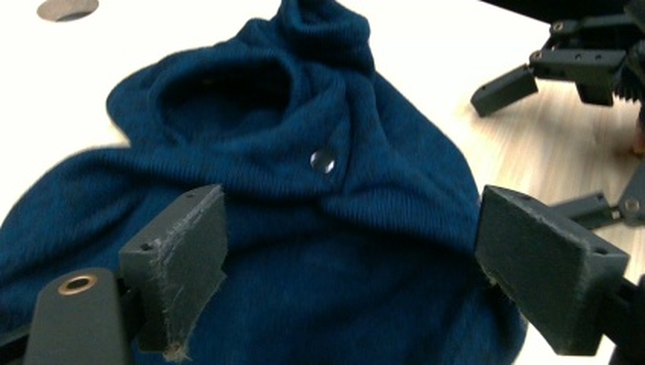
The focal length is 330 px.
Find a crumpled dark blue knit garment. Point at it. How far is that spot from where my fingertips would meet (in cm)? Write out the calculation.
Where the fingertips would meet: pixel (352, 201), depth ≈ 11.2 cm
Crumpled dark blue knit garment: pixel (305, 189), depth ≈ 15.1 cm
Ahead = object depth - fingertip depth = 15.1 - 11.2 = 3.9 cm
Right of the fingertips ≈ -1.8 cm
Down from the fingertips ≈ -0.3 cm
Straight-line distance = √(ahead² + right² + down²) = √(3.9² + (-1.8)² + (-0.3)²) = 4.3 cm
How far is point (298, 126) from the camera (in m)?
0.160
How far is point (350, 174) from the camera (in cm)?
15.9
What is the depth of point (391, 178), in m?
0.154
